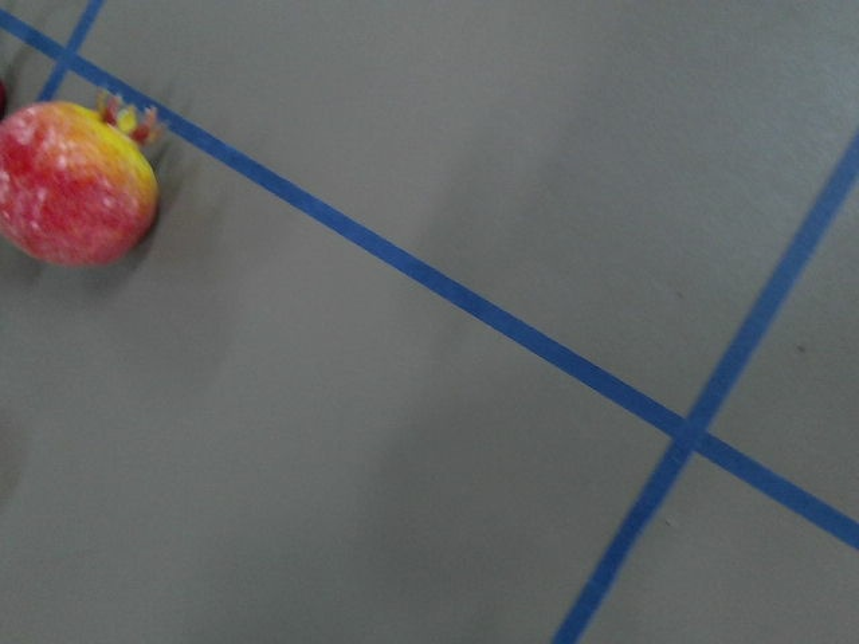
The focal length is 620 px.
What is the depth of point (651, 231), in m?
0.29
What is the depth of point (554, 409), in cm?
29.0
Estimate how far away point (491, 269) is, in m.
0.30
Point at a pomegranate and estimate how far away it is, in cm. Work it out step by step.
Pixel: (75, 183)
Opposite edges: (81, 105), (81, 264)
Span in pixels = 264 - 105 = 159 px
Actual span ≈ 7.7 cm
Distance from the camera = focal length × actual span / span in pixels = 620 × 7.7 / 159 = 30.0 cm
